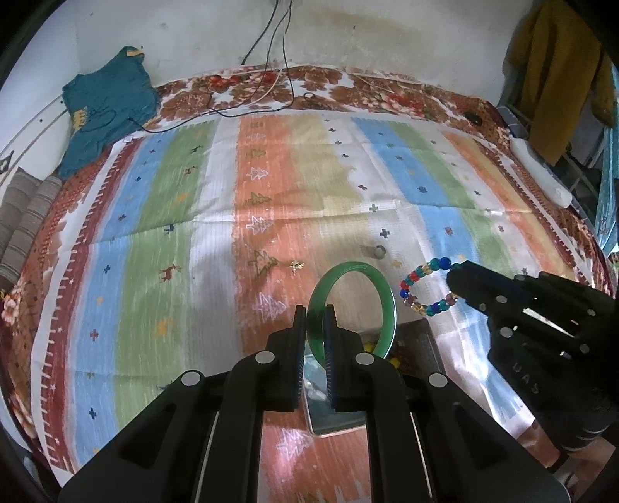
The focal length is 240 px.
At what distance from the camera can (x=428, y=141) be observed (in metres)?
0.600

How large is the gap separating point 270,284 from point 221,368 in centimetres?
12.3

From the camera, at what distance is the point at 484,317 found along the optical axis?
296mm

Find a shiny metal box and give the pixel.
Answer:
(420, 341)

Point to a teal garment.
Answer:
[105,105]

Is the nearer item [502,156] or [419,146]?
[419,146]

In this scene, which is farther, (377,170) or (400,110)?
(400,110)

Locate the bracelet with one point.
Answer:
(416, 284)

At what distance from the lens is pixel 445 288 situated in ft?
1.051

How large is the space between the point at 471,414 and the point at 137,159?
67.4 cm

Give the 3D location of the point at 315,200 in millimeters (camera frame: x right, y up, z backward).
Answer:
(3, 93, -394)

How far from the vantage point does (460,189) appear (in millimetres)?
477

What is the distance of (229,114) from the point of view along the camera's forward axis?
0.558m

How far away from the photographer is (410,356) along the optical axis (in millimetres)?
246

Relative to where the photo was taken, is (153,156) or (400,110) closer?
(153,156)

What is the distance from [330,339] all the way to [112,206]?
0.510m

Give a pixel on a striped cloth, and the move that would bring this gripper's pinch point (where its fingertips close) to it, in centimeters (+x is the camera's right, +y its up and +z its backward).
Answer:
(155, 252), offset (-23.9, 4.0, -17.2)

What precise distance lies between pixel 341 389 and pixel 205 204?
0.375m

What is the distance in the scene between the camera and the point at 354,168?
0.459m

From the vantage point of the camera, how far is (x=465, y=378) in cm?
23.1

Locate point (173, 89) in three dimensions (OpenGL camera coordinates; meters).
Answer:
(-0.533, 0.631, -0.620)

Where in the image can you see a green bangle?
[387, 306]

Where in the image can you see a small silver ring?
(379, 252)
